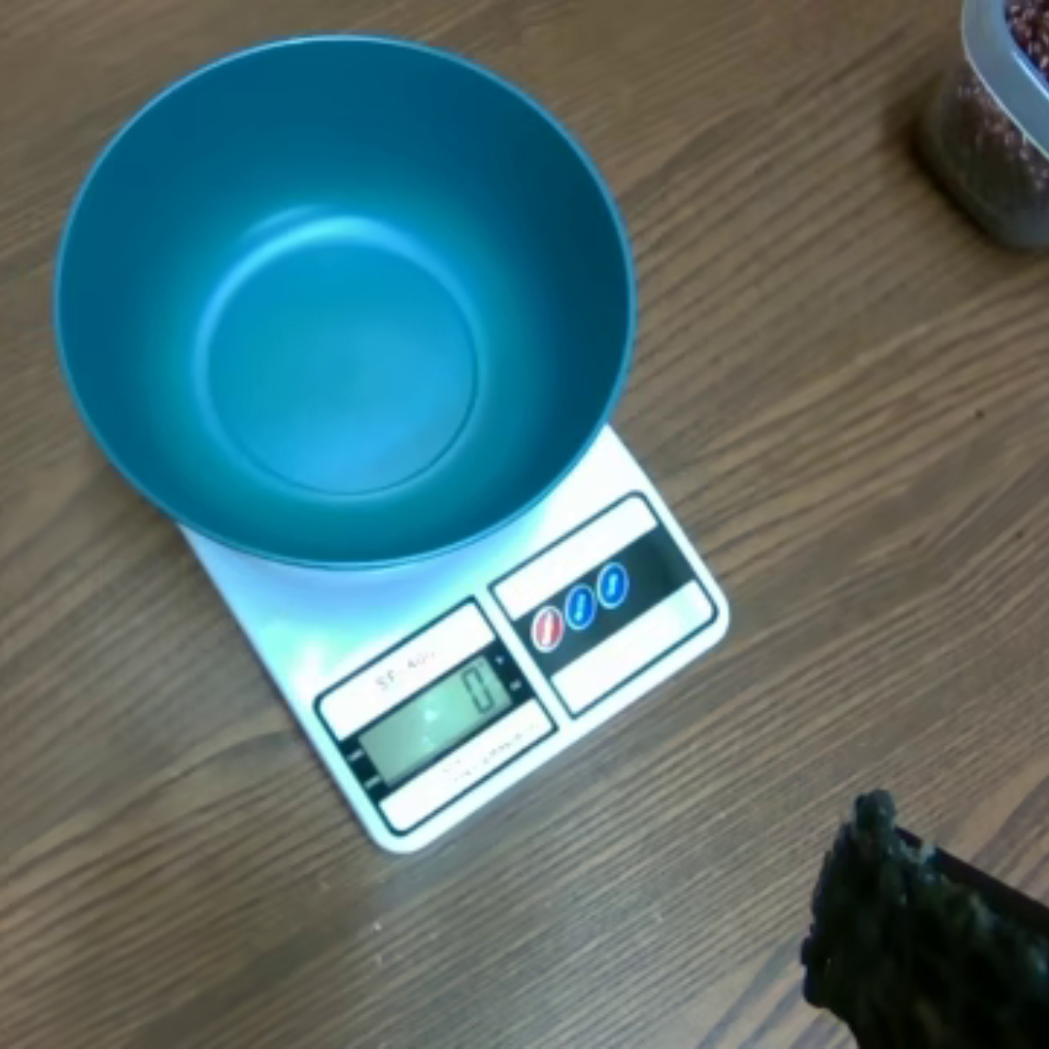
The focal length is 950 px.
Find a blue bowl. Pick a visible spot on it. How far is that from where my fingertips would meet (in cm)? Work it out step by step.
Where the fingertips would meet: at (376, 861), depth ≈ 9.5 cm
Blue bowl: at (345, 266), depth ≈ 34.3 cm
Forward = object depth - fingertip depth = 34.3 - 9.5 = 24.8 cm
Right of the fingertips ≈ -1.4 cm
Down from the fingertips ≈ -12.8 cm
Distance = sqrt(forward^2 + right^2 + down^2) = sqrt(24.8^2 + (-1.4)^2 + (-12.8)^2) = 27.9 cm
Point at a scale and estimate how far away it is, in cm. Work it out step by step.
Pixel: (456, 659)
Edges: (288, 701), (646, 477)
Size in pixels = sqrt((646 - 288)^2 + (701 - 477)^2) = 422 px
Real size ≈ 15.2 cm
Depth = focal length * real size / size in pixels = 950 * 15.2 / 422 = 34.2 cm
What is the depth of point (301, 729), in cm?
34.0
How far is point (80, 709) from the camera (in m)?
0.34
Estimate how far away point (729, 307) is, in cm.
39.1
